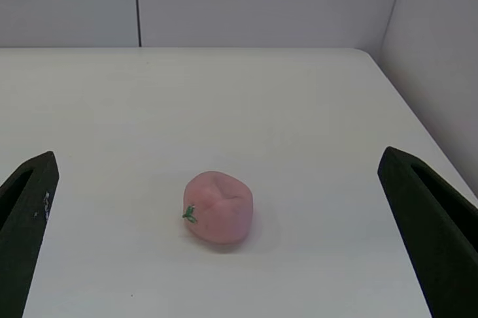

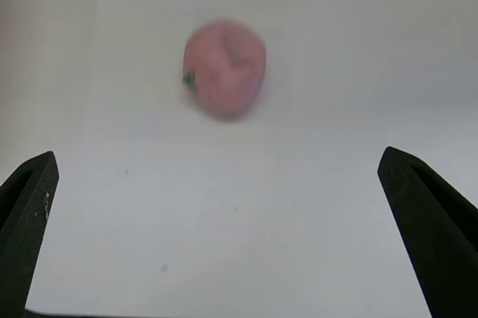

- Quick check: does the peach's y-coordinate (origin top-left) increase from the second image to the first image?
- yes
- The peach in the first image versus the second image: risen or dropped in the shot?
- dropped
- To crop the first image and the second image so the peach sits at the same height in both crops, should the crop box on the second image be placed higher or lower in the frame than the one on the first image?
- higher
